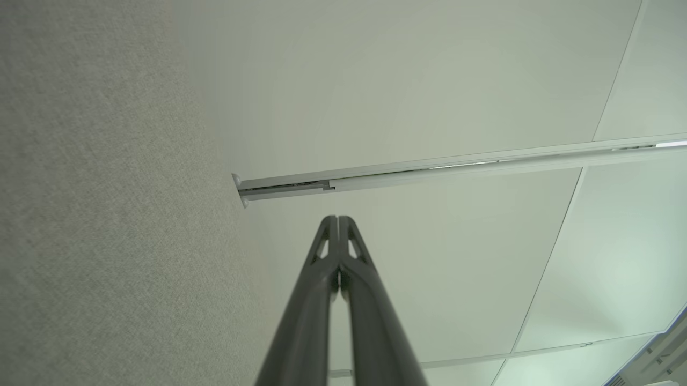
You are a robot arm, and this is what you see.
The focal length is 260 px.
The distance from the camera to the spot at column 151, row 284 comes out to 199 millimeters.
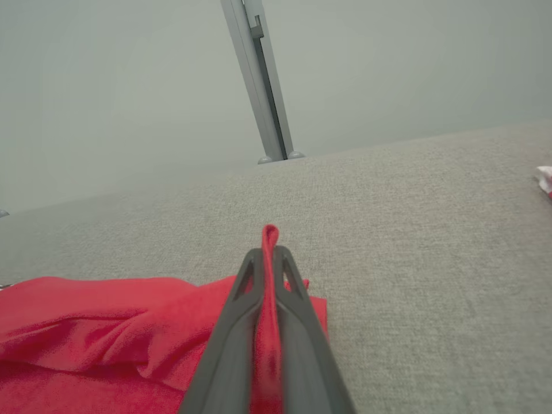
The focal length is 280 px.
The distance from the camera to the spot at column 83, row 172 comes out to 800 millimeters.
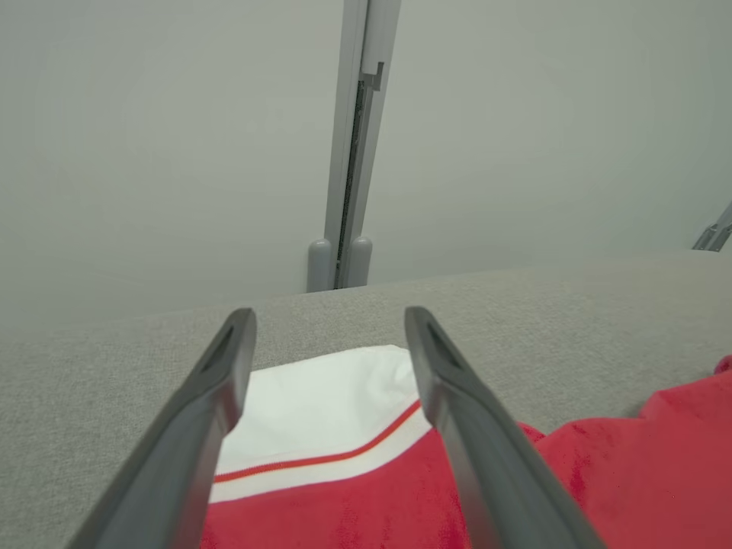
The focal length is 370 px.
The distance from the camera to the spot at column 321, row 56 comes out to 491 millimeters.
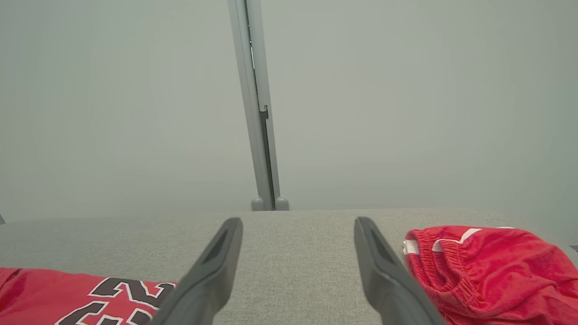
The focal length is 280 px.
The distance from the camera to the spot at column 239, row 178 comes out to 832 millimeters.
